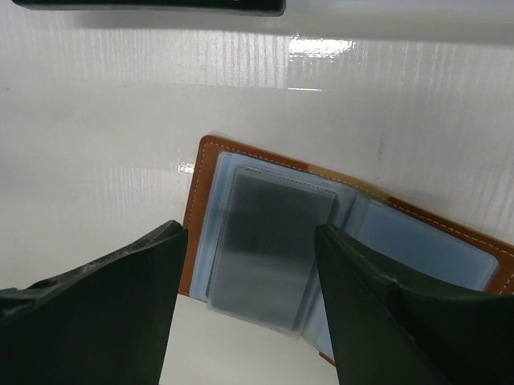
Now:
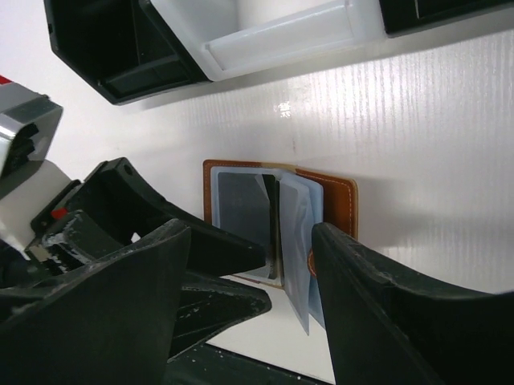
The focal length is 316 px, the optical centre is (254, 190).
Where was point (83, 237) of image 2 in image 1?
moved
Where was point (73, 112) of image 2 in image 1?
out of view
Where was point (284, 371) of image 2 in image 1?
out of view
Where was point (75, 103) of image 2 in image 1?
out of view
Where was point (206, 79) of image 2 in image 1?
[275, 9]
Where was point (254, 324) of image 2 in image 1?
[256, 369]
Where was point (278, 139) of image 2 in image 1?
[354, 134]
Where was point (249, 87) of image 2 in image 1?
[320, 37]
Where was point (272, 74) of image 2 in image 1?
[370, 26]
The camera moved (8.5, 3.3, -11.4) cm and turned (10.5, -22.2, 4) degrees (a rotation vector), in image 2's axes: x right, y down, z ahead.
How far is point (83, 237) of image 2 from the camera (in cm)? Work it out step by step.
Same point in image 1: it moved, so can't triangulate
Depth by eye ≈ 14.7 cm
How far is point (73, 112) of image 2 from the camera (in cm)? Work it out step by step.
Same point in image 1: out of view, so can't triangulate
Depth by eye ≈ 38.9 cm
